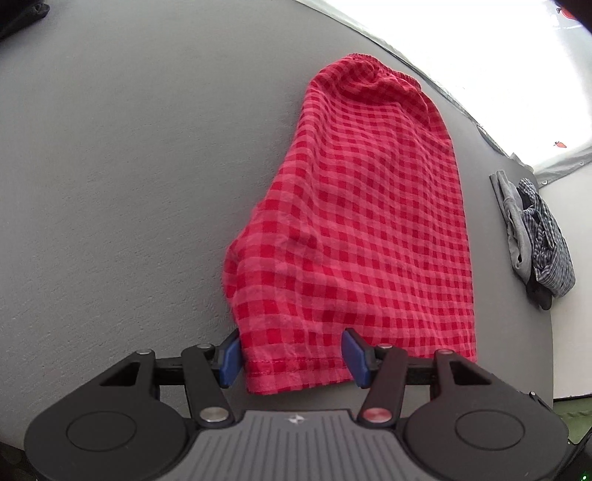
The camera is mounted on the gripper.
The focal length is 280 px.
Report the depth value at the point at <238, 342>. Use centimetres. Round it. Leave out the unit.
13
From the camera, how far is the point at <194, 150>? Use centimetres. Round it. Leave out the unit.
18
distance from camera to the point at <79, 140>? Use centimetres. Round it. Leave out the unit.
14
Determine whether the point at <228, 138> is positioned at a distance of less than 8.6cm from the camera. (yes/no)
No
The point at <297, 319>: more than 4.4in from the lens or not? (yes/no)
Yes
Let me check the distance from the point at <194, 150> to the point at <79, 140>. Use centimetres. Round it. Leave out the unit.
9
